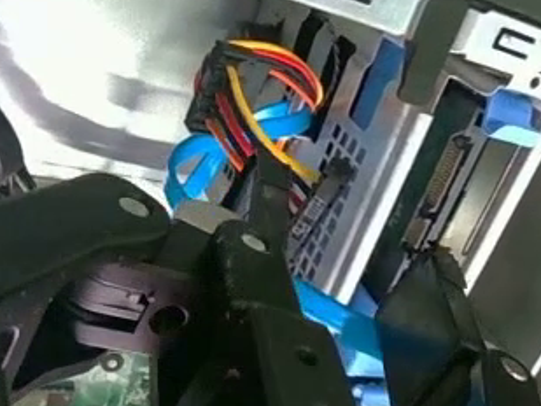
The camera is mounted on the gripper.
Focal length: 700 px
Question: what is distance of the point at (49, 39) to the camera
No need to be exact.
Answer: Approximately 30 cm.

Question: The point at (175, 256) and the point at (251, 385): which of them is farther from the lens?
Answer: The point at (175, 256).

Question: Length of the straight line joining the point at (410, 30) and the point at (281, 370)? No need to be exact.
Answer: Approximately 10 cm.

Question: For this photo, is the point at (410, 30) or the point at (305, 235) closer to the camera?
Answer: The point at (410, 30).

Question: The point at (28, 165) is how far from the camera? No need to be exact.
Answer: Approximately 32 cm.

Question: Find the distance between the point at (28, 165) and the point at (175, 256). No need to be exact.
Answer: Approximately 22 cm.

Question: What's the depth to the point at (281, 370)? No need to be exact.
Answer: Approximately 8 cm.

Question: How far off is the point at (49, 39) from the point at (251, 385)? No need to be exact.
Answer: Approximately 25 cm.

